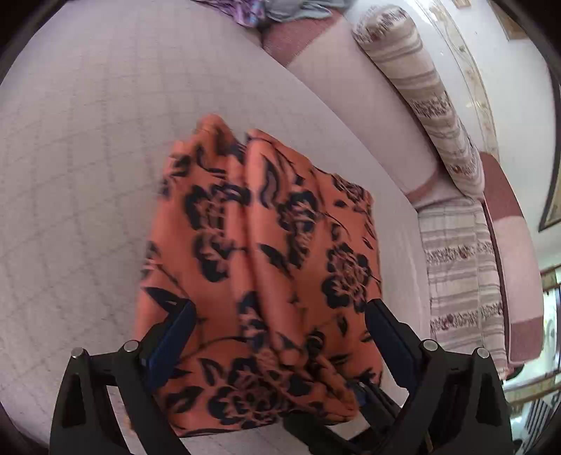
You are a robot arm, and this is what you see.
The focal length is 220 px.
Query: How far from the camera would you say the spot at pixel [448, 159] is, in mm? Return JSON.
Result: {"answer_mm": 571}
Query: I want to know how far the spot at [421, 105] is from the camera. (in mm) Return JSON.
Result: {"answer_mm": 436}
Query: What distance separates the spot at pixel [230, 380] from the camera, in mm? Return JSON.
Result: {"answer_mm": 130}
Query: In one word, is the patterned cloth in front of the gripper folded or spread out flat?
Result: Folded
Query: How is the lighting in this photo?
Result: The scene is lit well enough to see the cloth's pattern clearly, with soft shadows.
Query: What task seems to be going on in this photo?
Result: Folding a piece of clothing
